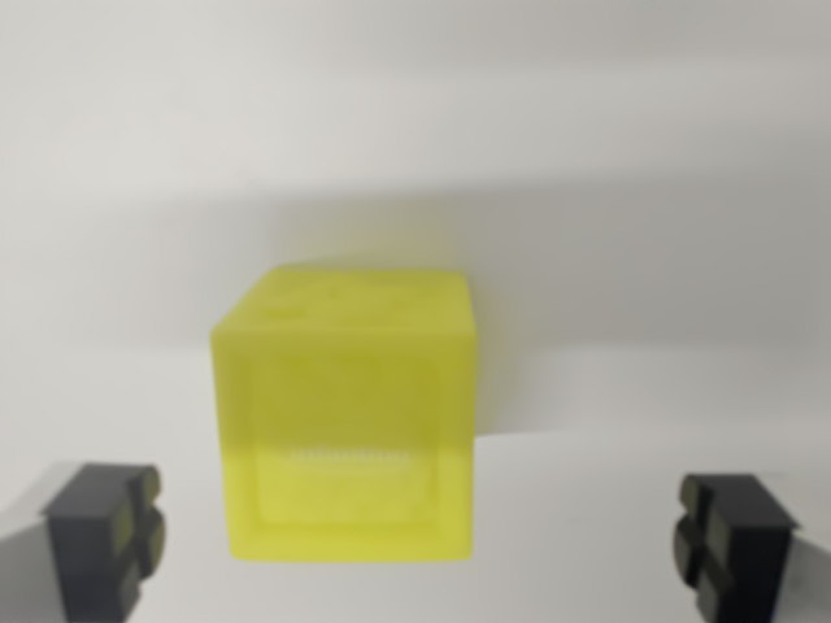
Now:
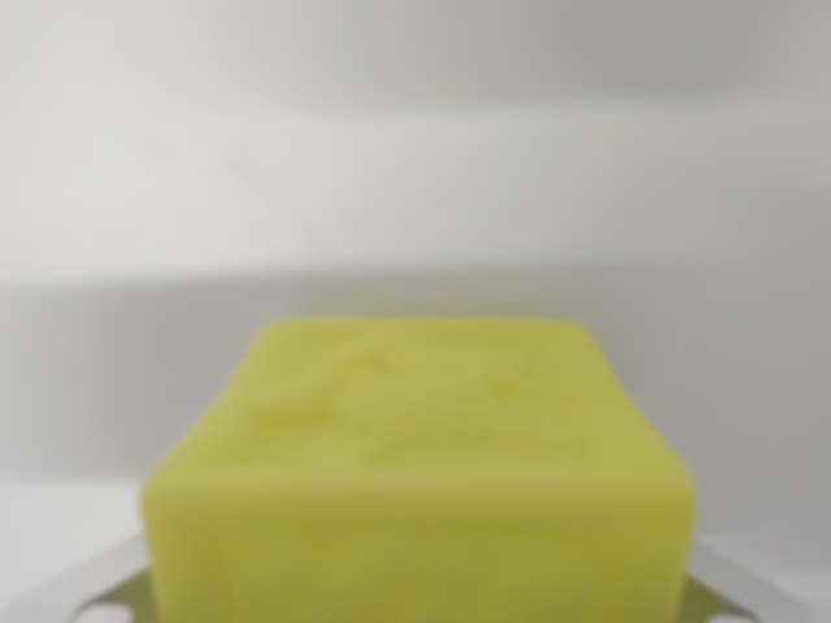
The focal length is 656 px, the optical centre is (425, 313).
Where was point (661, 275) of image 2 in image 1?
[519, 249]
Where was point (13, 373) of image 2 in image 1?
[90, 312]
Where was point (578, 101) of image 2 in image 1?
[459, 136]
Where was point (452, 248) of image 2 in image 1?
[381, 230]
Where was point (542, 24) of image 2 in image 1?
[434, 88]
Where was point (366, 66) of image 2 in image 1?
[323, 113]
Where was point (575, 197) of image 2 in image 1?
[460, 198]
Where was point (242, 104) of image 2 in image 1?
[243, 136]
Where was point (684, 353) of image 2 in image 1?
[537, 301]
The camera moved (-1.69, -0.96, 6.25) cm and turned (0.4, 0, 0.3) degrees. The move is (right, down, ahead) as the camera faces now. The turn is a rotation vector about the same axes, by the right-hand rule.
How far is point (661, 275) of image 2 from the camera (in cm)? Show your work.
In image 1: (519, 249)
Lens distortion: small
Without the rotation = (519, 249) rotated by (-0.4, 0, -0.3) degrees = (519, 253)
Shift in x = 519 − 661 = -142 px
Pixels from centre = 519 − 425 = 94 px
Depth = (focal length × move right − pixels from centre × move ahead) / shift = (656 × (-1.69) − 94 × 6.25) / (-142) = (-1108.64 − 587.5) / (-142) = -1696.14 / (-142) = 11.9 cm
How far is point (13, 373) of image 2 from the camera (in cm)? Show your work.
In image 1: (90, 312)
Lens distortion: small
Without the rotation = (90, 312) rotated by (-0.4, 0, -0.3) degrees = (90, 318)
Shift in x = 90 − 13 = 77 px
Pixels from centre = 90 − 425 = -335 px
Depth = (focal length × move right − pixels from centre × move ahead) / shift = (656 × (-1.69) − (-335) × 6.25) / 77 = (-1108.64 − (-2093.75)) / 77 = 985.11 / 77 = 12.8 cm
